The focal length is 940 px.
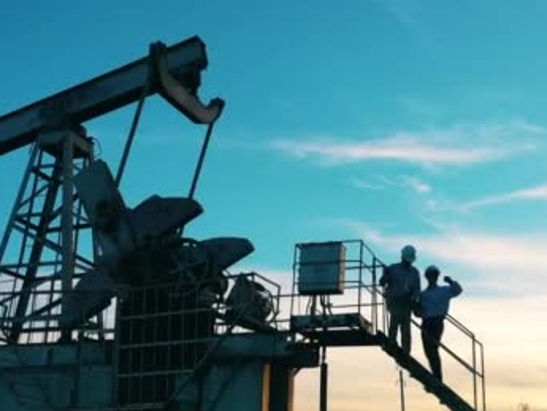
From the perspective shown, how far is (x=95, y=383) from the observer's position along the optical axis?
16725 millimetres

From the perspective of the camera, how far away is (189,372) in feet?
51.8

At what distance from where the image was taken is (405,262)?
15.6m

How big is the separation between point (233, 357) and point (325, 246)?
97.4 inches

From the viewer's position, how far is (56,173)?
19852mm

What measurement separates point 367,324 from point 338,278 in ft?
2.91

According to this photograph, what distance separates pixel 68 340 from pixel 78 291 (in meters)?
1.13

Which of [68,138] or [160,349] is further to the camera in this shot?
[68,138]

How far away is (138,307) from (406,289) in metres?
4.87

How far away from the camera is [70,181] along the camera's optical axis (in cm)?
1905

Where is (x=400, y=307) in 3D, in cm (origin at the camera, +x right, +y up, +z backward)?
(209, -167, -1529)

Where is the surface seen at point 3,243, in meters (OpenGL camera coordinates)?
(-5.34, -0.76, -18.96)

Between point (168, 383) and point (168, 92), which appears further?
point (168, 92)

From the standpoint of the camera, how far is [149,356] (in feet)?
53.6

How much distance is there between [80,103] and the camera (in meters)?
19.7

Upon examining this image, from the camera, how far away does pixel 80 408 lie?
54.6 feet

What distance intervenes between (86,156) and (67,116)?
2.97ft

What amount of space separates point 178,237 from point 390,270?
4309 millimetres

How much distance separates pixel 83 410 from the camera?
16528 millimetres

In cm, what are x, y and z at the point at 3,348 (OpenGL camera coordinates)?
(-504, -268, -1787)

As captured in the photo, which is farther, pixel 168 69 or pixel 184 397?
pixel 168 69
